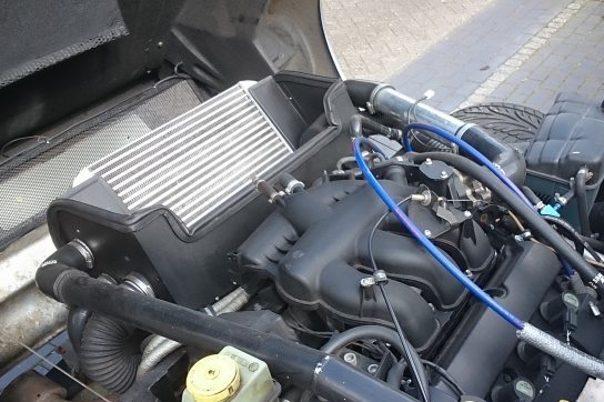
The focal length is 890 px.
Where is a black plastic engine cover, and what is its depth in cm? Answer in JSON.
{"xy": [342, 258], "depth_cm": 162.7}
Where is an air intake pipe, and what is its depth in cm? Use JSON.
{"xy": [425, 113], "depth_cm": 203.7}
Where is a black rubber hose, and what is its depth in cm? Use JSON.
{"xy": [531, 221], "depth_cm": 166.3}
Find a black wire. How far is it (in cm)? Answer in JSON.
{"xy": [392, 313], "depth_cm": 155.0}
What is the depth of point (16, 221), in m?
2.020
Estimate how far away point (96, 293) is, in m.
1.626
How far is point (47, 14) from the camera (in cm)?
178.5
